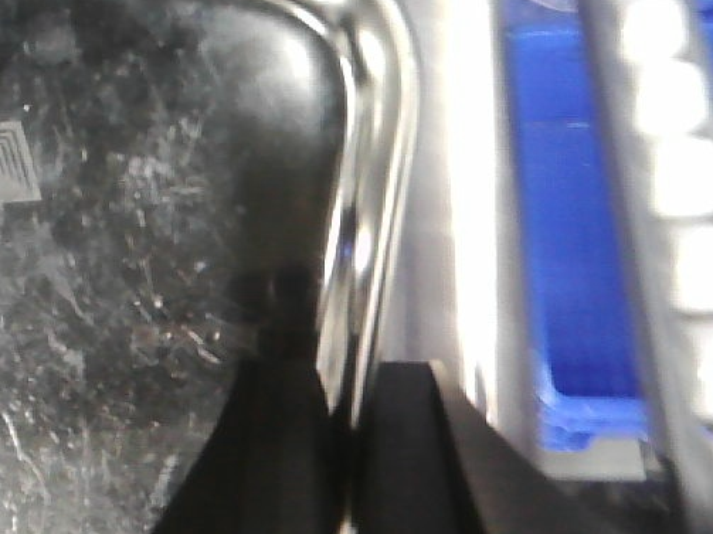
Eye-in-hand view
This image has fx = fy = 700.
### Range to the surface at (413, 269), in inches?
I'd estimate 8.3 inches.

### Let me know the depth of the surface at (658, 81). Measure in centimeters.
Somewhere near 25.8 centimeters.

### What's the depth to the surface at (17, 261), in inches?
5.9 inches, roughly.

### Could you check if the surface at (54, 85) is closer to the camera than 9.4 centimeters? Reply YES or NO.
NO

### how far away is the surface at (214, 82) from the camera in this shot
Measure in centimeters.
The surface at (214, 82) sits about 13.9 centimeters away.

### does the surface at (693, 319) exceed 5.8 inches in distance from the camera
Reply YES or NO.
YES

